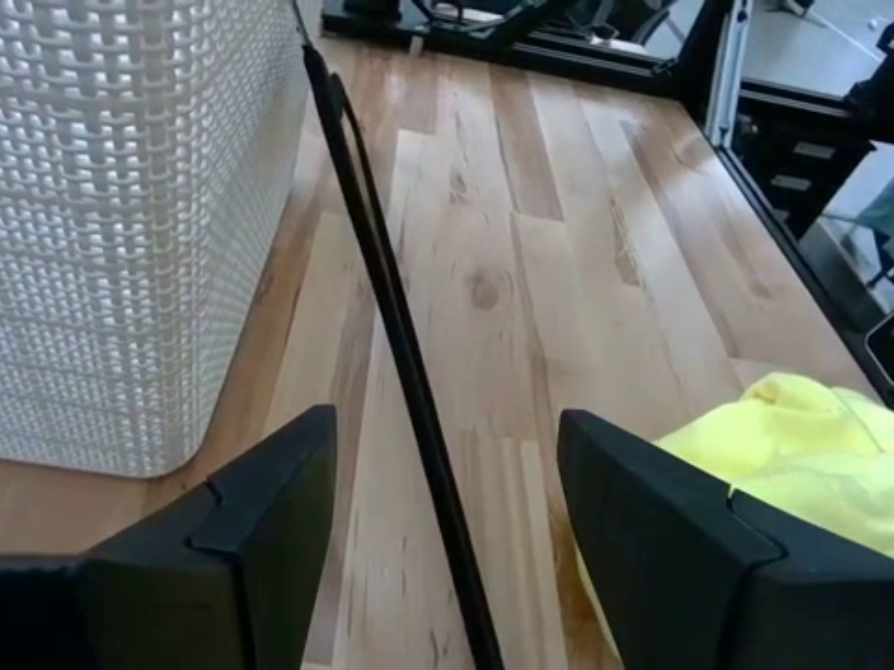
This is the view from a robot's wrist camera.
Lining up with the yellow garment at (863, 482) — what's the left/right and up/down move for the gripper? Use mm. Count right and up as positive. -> 165, -71
